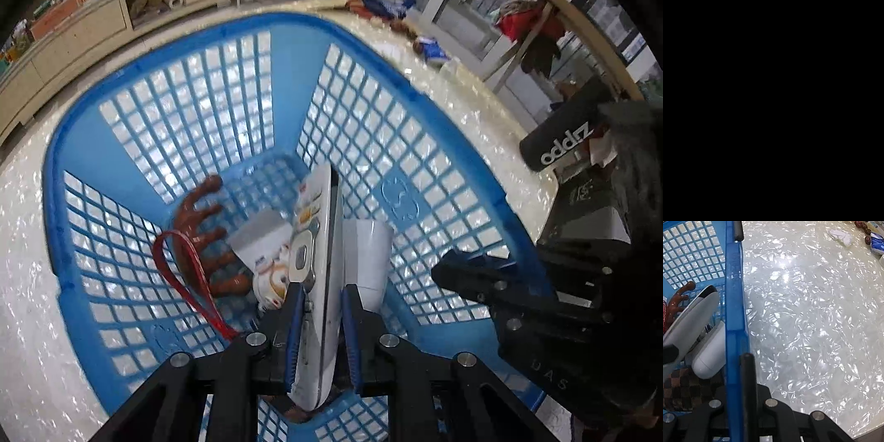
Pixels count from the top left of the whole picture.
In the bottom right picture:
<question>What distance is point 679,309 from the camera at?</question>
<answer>0.211m</answer>
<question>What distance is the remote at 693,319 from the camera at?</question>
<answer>0.126m</answer>
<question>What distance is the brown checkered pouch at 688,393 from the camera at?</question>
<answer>0.173m</answer>
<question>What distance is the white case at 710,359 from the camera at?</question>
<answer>0.146m</answer>
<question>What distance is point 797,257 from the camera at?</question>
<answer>0.273m</answer>
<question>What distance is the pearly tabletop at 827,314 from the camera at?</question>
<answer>0.235m</answer>
